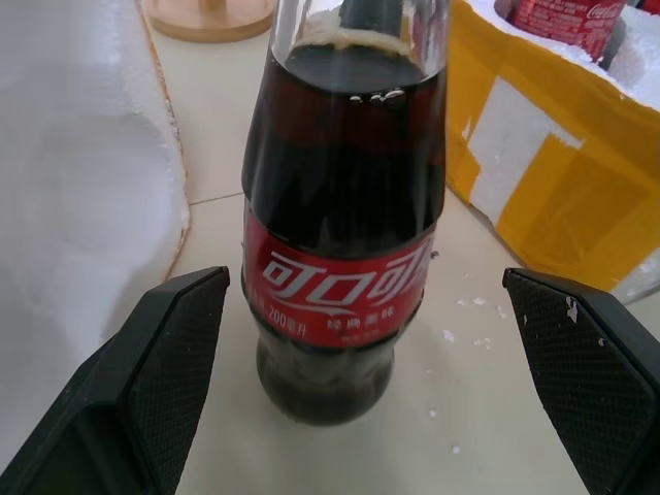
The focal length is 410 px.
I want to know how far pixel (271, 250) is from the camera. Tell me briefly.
98 millimetres from the camera.
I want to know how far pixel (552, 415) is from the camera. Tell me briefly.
82 millimetres from the camera.
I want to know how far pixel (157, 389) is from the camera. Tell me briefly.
64 millimetres from the camera.
